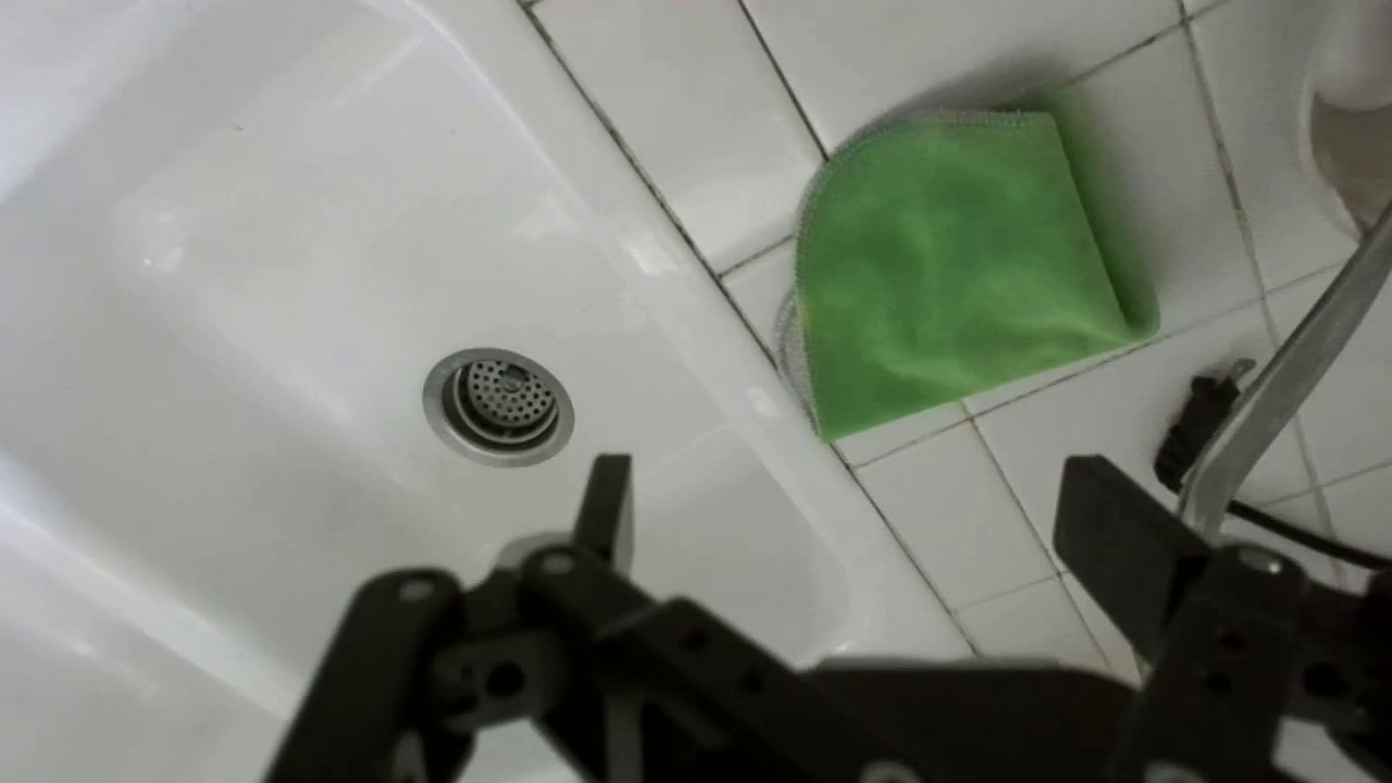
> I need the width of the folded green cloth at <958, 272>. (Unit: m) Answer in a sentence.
The folded green cloth at <958, 272> is approximately 0.11 m in width.
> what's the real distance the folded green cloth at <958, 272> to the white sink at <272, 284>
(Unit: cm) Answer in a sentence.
The real-world distance between the folded green cloth at <958, 272> and the white sink at <272, 284> is approximately 45 cm.
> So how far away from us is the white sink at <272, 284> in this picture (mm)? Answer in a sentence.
The white sink at <272, 284> has a depth from the camera of 522 mm.
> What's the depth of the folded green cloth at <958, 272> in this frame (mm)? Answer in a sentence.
Relative to the camera, the folded green cloth at <958, 272> sits at a depth of 270 mm.
